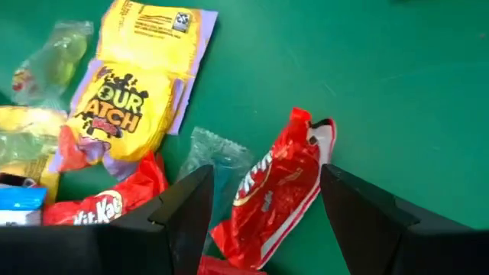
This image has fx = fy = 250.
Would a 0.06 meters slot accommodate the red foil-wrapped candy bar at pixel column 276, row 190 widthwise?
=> Yes.
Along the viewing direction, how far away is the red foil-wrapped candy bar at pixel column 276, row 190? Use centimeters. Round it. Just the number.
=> 12
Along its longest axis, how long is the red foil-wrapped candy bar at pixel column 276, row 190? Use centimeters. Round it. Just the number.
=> 9
